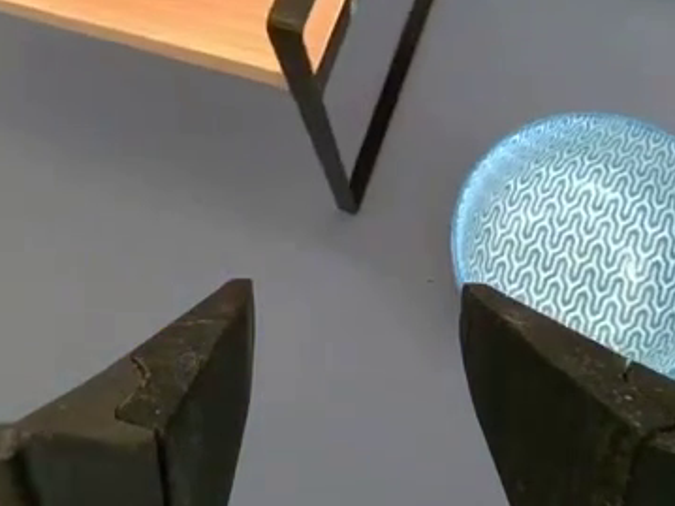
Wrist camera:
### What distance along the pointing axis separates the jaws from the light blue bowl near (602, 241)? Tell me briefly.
16.0 cm more.

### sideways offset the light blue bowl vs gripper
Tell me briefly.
12.9 cm to the right, roughly.

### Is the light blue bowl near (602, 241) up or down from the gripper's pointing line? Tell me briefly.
It's down in the gripper's frame.

